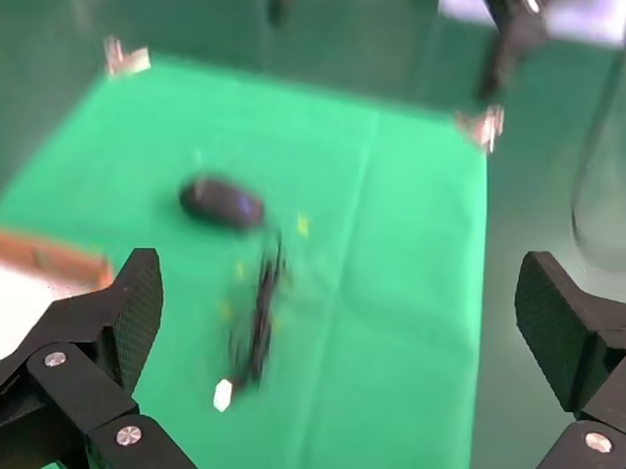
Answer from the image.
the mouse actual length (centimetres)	10.0
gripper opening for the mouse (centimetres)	5.2
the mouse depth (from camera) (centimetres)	63.3
